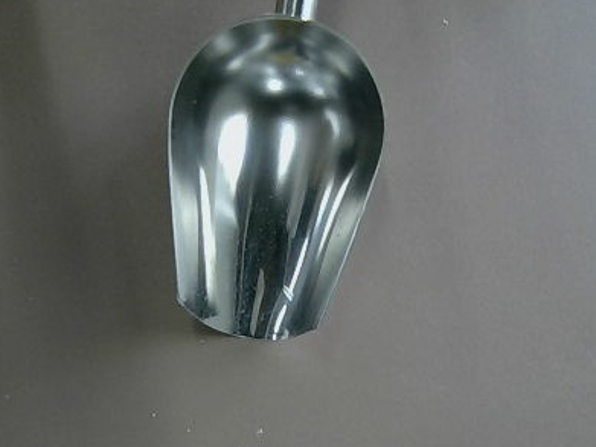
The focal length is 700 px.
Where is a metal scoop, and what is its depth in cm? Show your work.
Pixel: (273, 188)
Edge pixels: (168, 142), (381, 142)
Span in the image = 381 - 168 = 213 px
True span: about 9.6 cm
Depth = focal length * true span / span in the image = 700 * 9.6 / 213 = 31.5 cm
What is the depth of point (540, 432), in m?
0.36
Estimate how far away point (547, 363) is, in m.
0.36
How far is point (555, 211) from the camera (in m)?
0.36
